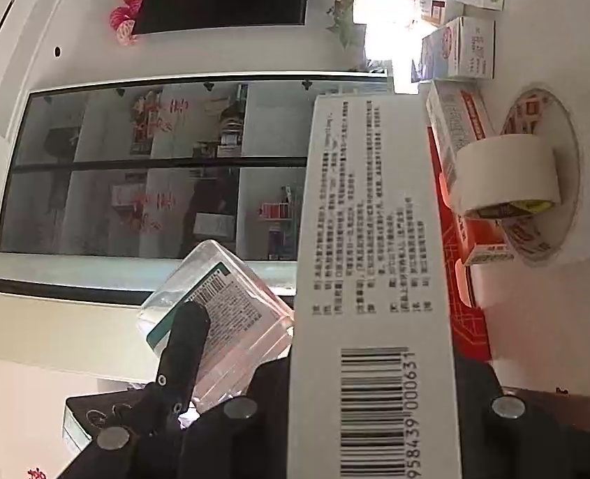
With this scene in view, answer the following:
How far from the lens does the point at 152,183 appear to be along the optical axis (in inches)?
77.45

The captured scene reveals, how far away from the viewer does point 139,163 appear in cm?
198.8

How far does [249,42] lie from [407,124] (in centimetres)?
248.8

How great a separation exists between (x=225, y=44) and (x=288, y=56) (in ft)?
1.277

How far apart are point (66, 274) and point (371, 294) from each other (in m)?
1.654

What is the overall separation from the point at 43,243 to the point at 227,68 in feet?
4.515

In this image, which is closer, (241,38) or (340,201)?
(340,201)

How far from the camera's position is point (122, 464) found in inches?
2.82

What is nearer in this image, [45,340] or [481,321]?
[481,321]

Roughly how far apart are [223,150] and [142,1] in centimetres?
134.9

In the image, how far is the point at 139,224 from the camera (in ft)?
6.344

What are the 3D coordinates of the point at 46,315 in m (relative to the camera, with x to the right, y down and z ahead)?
(-0.981, 0.302, 1.452)

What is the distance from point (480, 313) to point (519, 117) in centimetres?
15.0

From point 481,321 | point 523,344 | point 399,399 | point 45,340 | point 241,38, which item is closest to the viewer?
point 399,399

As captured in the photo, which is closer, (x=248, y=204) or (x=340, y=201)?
(x=340, y=201)

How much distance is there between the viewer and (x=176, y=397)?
18.9 centimetres

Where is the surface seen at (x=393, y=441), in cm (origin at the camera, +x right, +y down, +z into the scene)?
(1.6, 3.7, 7.1)

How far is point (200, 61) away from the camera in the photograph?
229.4 centimetres

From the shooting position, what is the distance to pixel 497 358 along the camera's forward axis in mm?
249

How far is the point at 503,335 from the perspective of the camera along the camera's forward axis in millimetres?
242

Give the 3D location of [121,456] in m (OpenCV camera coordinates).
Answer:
(-0.037, 0.043, 0.074)

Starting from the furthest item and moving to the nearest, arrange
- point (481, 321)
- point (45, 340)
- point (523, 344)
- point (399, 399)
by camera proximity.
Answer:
point (45, 340), point (481, 321), point (523, 344), point (399, 399)

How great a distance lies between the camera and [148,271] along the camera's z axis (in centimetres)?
145.1
